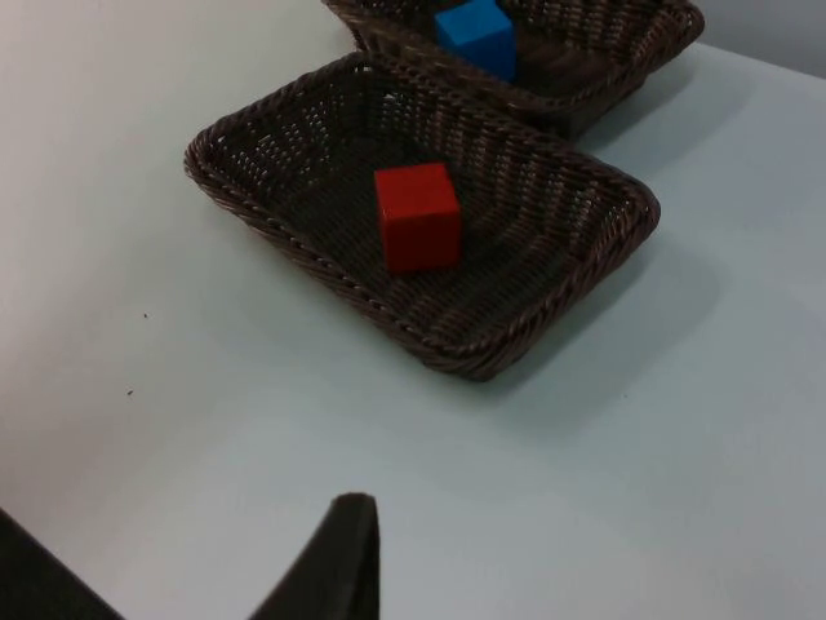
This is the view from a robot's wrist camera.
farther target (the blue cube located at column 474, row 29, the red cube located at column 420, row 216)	The blue cube.
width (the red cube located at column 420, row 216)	50 millimetres.
